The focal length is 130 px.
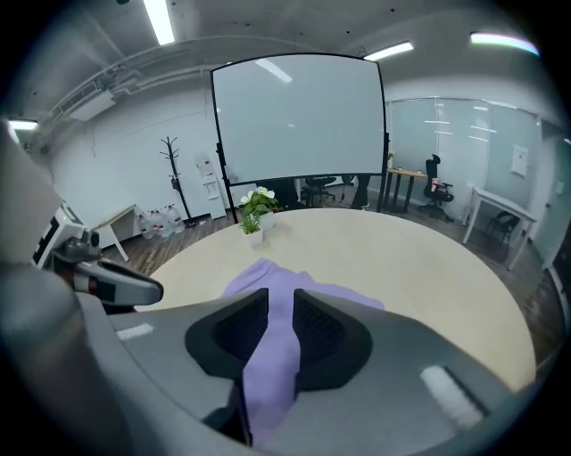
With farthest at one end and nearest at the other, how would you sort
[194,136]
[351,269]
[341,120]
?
[194,136], [341,120], [351,269]

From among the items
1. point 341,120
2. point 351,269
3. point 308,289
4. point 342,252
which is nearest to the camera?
point 308,289

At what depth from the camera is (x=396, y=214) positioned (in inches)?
77.20

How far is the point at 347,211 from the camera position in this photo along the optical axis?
544 millimetres

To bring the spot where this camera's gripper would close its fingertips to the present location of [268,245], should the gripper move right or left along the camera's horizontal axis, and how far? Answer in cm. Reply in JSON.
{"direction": "left", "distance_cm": 3.5}

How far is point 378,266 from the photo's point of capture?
0.260m

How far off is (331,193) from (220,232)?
10.256 ft

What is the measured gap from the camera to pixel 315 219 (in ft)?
1.660

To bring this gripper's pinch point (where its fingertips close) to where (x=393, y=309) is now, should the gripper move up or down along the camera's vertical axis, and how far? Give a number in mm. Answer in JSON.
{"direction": "down", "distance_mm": 93}

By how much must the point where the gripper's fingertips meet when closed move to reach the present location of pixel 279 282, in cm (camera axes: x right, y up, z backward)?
(0.1, -5.5, -13.0)

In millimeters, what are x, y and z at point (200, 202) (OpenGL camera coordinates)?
(-1621, 427, -2402)

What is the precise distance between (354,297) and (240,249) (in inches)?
12.19

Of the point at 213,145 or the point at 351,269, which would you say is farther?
the point at 213,145

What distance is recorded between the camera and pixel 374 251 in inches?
12.04

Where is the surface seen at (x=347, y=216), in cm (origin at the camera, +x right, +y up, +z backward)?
(25.4, 2.9, -49.8)

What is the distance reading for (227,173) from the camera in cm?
89.2

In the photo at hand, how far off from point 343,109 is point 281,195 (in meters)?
1.014

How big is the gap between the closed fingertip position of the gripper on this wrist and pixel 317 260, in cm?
22.4

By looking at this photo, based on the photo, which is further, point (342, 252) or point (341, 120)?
point (341, 120)

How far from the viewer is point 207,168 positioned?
7.339ft

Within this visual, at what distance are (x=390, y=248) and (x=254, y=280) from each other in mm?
354

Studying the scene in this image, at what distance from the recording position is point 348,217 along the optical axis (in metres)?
0.493

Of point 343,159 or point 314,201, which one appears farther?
point 314,201

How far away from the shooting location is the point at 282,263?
314 millimetres

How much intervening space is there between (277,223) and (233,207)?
0.655m

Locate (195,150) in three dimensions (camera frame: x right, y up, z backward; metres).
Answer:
(-1.609, 1.362, -2.067)

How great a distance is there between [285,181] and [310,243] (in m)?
1.203
